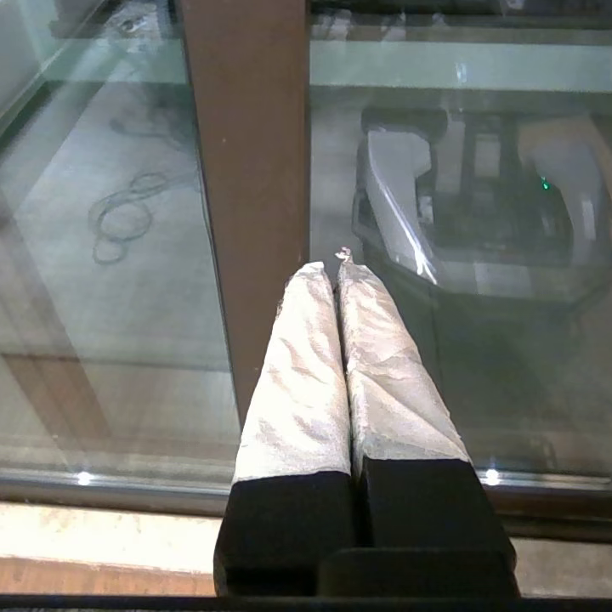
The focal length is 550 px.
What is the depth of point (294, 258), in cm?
53.1
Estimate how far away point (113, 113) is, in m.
0.49
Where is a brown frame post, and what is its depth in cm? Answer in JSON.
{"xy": [246, 36], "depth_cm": 38.4}
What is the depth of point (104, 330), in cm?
72.7
